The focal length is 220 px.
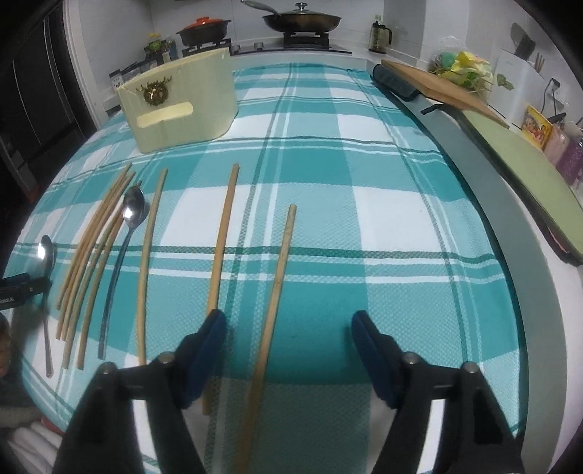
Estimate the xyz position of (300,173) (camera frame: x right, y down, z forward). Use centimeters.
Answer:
(1.3, -8.2, 22.2)

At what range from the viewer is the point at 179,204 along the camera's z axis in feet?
0.680

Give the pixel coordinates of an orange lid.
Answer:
(202, 22)

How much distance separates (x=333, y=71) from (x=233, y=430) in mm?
778

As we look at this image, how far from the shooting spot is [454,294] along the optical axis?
0.464 feet

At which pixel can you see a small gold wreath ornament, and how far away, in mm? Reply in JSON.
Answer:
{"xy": [156, 93], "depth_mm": 196}

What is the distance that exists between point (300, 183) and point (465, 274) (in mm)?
178

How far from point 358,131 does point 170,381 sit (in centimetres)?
33.4

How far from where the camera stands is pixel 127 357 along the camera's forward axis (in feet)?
0.408

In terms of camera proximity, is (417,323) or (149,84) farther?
(149,84)

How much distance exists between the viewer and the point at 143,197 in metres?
0.193

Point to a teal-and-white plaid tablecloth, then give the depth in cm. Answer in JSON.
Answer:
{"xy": [364, 190], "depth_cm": 20.5}

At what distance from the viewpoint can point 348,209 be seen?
0.193m

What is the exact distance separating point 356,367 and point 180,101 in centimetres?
33.7

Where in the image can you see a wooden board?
(437, 85)

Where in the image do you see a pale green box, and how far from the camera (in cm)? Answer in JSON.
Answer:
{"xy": [179, 98], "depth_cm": 21.2}

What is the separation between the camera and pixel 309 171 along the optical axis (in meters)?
0.223

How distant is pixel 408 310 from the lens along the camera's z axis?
139mm

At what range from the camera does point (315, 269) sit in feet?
0.532

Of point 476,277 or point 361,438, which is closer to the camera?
point 361,438

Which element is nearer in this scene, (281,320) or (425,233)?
(281,320)

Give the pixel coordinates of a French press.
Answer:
(379, 37)

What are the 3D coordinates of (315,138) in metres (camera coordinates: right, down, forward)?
(0.035, -0.146, 0.260)
